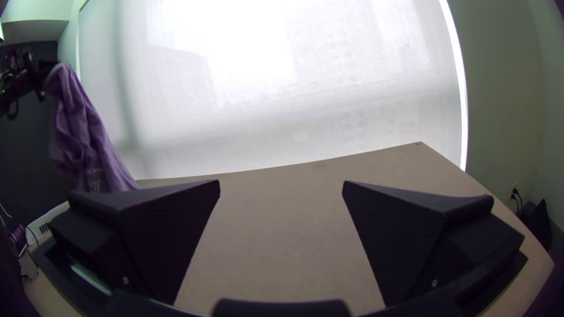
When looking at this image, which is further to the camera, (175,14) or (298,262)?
(175,14)

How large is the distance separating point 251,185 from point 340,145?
1.020 feet

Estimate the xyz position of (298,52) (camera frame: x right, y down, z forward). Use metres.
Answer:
(0.050, -0.251, 0.582)

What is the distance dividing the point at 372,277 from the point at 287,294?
0.097 m

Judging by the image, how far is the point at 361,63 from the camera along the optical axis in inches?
22.12

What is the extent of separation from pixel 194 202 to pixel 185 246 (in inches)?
0.81

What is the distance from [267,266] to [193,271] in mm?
112

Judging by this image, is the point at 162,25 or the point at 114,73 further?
the point at 114,73

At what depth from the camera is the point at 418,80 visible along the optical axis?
54.2cm

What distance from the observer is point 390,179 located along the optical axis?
1.175 feet

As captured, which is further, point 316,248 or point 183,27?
point 183,27

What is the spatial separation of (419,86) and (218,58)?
678 mm

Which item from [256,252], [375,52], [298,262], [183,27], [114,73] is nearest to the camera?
[298,262]

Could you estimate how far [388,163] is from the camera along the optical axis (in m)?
0.429

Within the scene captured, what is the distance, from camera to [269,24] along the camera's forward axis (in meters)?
0.570

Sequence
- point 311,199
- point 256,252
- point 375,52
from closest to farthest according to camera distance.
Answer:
point 256,252
point 311,199
point 375,52

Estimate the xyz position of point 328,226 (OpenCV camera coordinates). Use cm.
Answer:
(7.1, 14.1, 28.3)

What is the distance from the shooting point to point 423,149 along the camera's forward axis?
0.434 m

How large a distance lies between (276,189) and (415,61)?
1.932ft

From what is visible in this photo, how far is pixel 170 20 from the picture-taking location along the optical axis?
1.983 feet

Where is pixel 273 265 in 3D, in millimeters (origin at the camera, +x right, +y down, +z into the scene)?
(-12, 173, 226)

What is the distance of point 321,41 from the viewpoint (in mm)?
563

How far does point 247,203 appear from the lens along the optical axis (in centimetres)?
41.1
